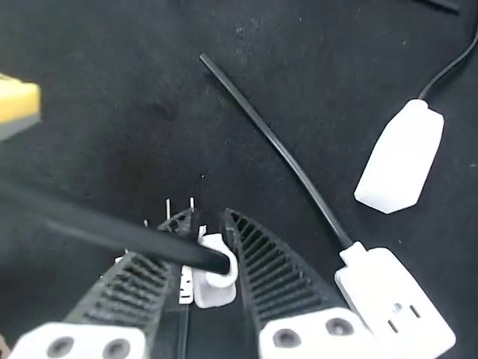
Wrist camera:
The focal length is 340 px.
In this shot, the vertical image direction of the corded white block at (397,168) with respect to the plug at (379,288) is up.
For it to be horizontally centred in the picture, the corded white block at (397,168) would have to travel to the left.
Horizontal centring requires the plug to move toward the left.
